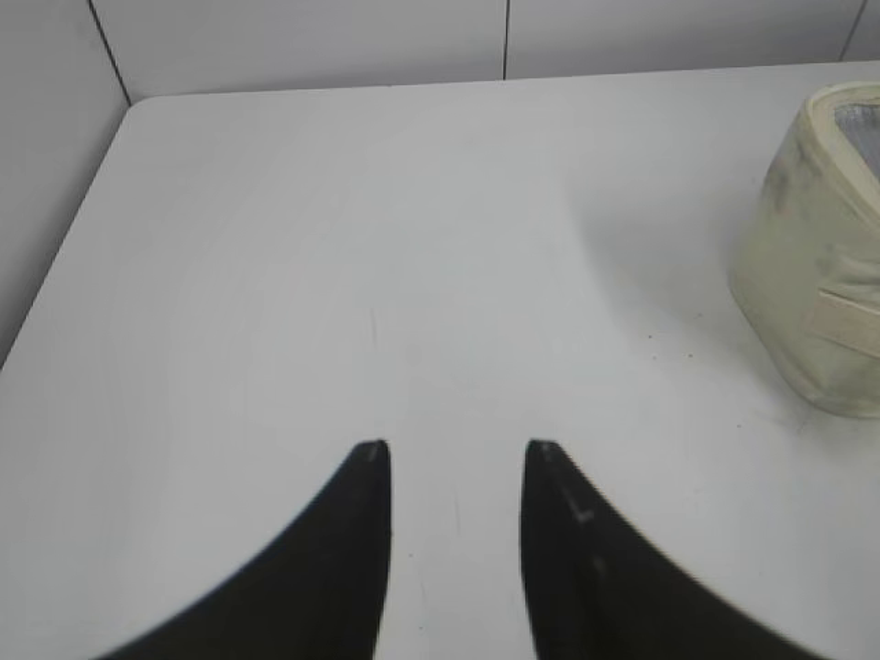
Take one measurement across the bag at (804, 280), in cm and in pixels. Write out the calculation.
Real span ≈ 17.4 cm
Edge pixels: (804, 102), (804, 398)
Span in pixels = 398 - 102 = 296 px
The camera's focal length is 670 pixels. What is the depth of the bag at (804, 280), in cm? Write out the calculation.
Depth = focal length · real span / span in pixels = 670 · 17.4 / 296 = 39.4 cm
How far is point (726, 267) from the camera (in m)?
0.496
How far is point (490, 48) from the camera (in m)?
0.704
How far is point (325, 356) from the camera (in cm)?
44.7
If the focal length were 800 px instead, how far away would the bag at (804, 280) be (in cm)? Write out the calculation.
Depth = focal length · real span / span in pixels = 800 · 17.4 / 296 = 47.0 cm
